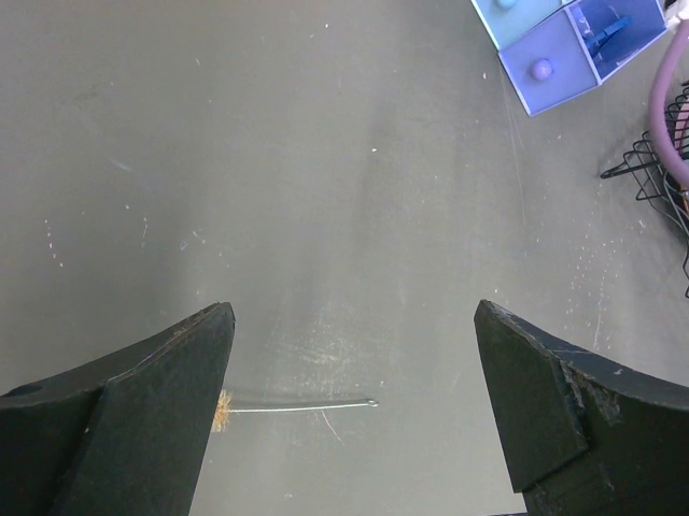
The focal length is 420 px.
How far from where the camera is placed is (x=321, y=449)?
29.4 cm

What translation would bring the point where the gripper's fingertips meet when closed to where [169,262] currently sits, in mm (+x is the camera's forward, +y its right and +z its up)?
(115, -115, 17)

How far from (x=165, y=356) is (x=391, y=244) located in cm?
25.7

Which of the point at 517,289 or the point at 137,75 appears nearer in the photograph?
the point at 137,75

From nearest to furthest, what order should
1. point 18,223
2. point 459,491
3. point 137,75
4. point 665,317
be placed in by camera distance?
point 18,223 → point 137,75 → point 459,491 → point 665,317

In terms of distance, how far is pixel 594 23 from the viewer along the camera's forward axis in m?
0.482

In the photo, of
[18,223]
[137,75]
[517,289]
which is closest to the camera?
[18,223]

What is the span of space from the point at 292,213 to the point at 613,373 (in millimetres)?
247

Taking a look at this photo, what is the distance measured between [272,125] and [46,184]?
0.481ft

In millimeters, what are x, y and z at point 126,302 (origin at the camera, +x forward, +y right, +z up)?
(251, -134, -26)

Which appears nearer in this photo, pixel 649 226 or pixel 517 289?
pixel 517 289

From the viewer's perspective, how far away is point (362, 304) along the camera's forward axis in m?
0.322

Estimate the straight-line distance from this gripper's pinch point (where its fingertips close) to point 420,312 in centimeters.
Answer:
20.5

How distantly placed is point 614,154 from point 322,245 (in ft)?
1.301

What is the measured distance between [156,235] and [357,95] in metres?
0.192

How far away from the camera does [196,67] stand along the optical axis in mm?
286

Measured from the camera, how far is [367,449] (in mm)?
309

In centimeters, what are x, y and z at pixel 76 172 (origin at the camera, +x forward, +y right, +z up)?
(24.7, -16.2, 5.1)

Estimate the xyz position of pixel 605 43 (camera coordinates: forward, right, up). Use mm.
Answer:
(484, 298, 251)

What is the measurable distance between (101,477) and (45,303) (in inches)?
8.03

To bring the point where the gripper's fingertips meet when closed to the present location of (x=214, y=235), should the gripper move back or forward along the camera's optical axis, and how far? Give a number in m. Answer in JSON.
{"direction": "forward", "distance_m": 0.130}

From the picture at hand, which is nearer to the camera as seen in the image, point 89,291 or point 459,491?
point 89,291

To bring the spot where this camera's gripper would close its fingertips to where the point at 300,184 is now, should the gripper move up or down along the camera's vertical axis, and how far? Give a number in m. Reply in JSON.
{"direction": "up", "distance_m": 0.074}

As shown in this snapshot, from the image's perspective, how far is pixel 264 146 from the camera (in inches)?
11.87

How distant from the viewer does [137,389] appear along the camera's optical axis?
0.279 ft

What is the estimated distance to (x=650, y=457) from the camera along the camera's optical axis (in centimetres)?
6.1

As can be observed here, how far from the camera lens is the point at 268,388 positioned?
28.3 cm
